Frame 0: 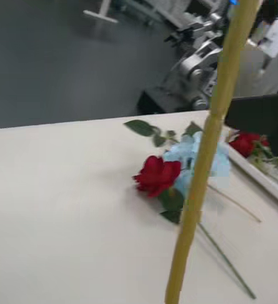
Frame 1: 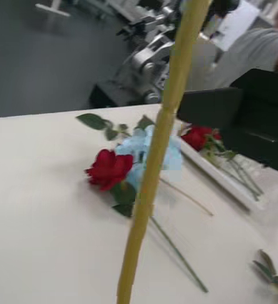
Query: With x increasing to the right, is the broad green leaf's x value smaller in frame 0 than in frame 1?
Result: no
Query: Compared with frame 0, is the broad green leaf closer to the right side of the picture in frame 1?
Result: no
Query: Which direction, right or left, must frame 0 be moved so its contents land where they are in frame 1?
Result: left
